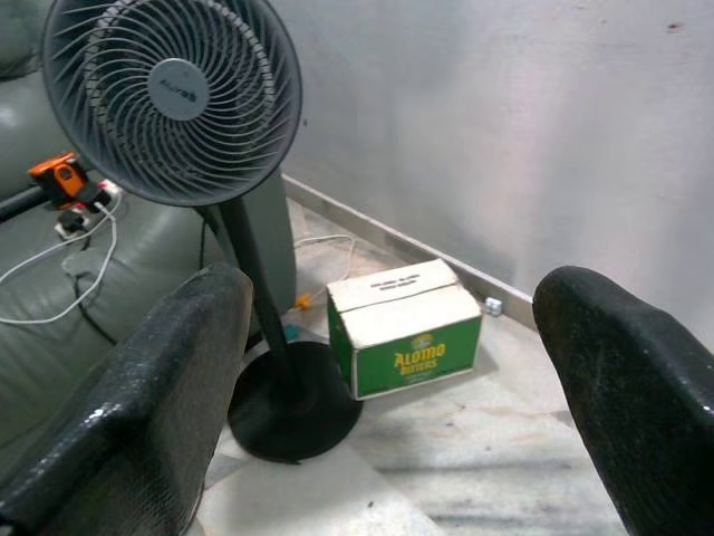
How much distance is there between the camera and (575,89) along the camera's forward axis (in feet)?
2.440

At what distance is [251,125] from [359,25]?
63.9cm

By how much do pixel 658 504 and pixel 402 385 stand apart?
0.927 m

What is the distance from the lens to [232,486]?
860mm

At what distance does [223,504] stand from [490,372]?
600 mm

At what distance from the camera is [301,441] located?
0.896 meters

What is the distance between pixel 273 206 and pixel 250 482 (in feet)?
1.793

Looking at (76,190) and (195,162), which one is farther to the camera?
(76,190)

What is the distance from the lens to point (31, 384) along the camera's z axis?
0.660 m

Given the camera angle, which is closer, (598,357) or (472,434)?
(598,357)

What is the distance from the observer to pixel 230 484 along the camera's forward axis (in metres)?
0.864

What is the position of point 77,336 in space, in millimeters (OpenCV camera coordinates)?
(-425, 112, 684)

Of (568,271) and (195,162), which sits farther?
(195,162)

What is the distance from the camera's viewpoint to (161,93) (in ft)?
1.510

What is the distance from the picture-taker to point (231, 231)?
27.58 inches

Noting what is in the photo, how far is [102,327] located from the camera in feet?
2.300

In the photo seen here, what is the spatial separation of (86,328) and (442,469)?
0.662 metres

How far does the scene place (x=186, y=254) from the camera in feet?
2.511

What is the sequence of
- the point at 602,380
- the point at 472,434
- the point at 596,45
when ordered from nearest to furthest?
the point at 602,380 < the point at 596,45 < the point at 472,434

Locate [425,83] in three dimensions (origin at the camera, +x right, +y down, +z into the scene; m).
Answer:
(0.143, -0.376, 0.949)

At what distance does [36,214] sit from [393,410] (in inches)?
32.55

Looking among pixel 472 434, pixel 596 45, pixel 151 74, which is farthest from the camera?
pixel 472 434

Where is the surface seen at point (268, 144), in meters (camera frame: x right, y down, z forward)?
(-0.100, -0.133, 0.510)
